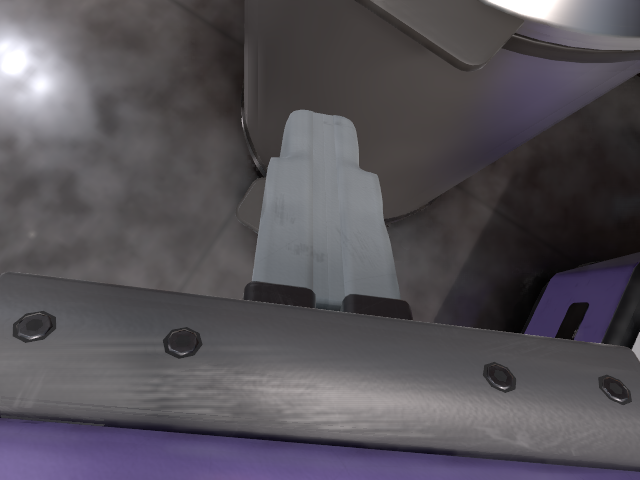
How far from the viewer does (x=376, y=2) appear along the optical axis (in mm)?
150

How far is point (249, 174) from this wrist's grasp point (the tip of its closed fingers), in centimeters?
35.7

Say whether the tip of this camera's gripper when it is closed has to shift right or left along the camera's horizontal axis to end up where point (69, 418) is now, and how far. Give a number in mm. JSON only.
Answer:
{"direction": "left", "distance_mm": 26}

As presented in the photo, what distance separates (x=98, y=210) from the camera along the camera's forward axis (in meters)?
0.470

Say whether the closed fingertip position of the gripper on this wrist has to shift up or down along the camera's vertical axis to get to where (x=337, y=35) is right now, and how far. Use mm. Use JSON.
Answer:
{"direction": "up", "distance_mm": 64}

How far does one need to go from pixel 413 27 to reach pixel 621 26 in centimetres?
7.1

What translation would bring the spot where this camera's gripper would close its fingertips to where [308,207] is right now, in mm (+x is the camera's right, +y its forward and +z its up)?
(-1, -47, -20)

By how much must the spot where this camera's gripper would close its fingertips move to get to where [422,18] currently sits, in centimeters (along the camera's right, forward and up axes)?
(3.4, 0.0, 4.2)

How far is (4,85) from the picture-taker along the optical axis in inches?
18.66

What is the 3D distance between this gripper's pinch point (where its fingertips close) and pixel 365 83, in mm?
99

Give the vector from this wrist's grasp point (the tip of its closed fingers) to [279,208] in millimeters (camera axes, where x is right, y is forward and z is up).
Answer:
(-7, -49, -21)

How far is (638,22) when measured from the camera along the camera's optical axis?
159 mm

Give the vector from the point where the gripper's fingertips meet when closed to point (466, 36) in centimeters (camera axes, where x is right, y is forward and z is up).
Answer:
(4.8, 0.2, 3.7)

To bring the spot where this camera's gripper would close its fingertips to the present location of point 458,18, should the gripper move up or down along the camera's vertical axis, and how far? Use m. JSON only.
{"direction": "up", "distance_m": 0.043}

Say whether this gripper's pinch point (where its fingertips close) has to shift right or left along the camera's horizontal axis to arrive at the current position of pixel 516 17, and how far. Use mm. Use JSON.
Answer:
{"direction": "right", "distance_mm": 66}

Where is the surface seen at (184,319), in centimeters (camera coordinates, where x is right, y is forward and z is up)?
(-1.8, 6.4, -1.1)

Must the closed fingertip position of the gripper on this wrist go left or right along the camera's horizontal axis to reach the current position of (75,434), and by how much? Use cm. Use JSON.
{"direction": "left", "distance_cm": 2.4}

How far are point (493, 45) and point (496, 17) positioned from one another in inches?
0.40

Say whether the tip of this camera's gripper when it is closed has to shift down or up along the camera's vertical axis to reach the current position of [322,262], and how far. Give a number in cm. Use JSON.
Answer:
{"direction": "down", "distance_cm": 3.2}
